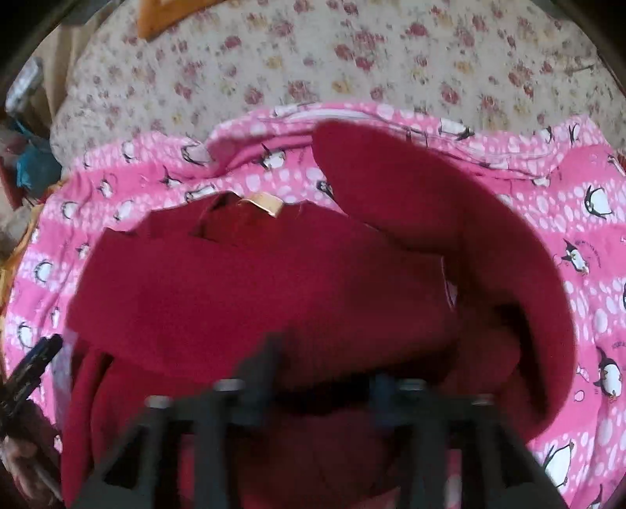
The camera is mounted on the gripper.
tan neck label visible: YES
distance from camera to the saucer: saucer not visible
